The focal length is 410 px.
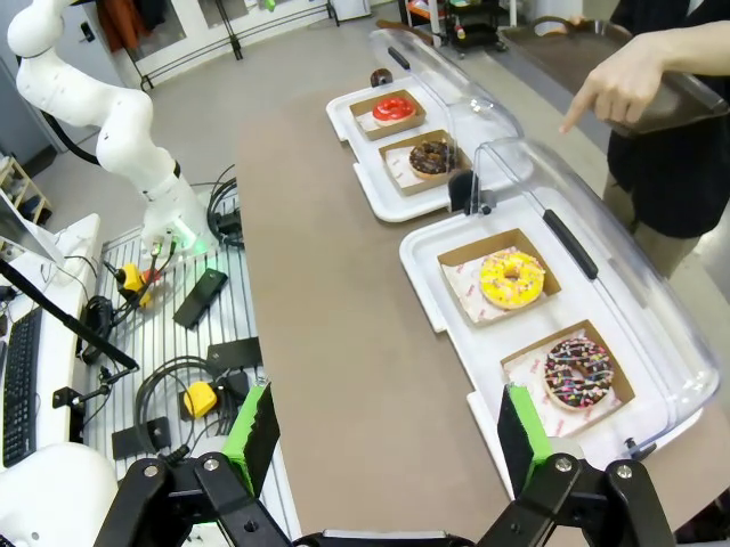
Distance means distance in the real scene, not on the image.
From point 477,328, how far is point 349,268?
0.23 metres

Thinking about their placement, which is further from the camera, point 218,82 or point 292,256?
point 218,82

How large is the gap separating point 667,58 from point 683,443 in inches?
18.99

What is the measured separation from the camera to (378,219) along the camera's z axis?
0.72 metres

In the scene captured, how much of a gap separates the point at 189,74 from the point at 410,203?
3905mm

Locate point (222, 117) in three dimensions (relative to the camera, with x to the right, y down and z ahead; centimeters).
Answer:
(-108.8, -121.0, 275.2)

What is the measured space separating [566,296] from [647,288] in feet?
0.57

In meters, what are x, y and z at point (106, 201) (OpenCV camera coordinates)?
(-1.935, -0.594, 2.566)

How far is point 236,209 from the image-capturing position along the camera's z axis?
3.261 feet

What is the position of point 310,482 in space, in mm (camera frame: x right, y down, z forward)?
(-77, 258, 487)

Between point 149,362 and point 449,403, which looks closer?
point 449,403

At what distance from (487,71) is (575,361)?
2726mm

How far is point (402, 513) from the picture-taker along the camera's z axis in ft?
1.47

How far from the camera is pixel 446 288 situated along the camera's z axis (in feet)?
2.01

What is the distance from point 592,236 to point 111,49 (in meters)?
4.37

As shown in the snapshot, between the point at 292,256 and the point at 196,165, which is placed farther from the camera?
the point at 196,165

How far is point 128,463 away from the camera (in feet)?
2.22

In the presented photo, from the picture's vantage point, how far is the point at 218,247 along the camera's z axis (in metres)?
0.97

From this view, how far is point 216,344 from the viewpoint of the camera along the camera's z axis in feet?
2.61

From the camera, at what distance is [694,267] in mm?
1417

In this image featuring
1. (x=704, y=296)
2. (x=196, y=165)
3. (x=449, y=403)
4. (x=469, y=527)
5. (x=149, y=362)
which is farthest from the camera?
(x=196, y=165)

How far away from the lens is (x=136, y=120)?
2.351ft

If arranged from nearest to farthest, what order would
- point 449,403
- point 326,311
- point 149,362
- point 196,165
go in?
point 449,403 → point 326,311 → point 149,362 → point 196,165
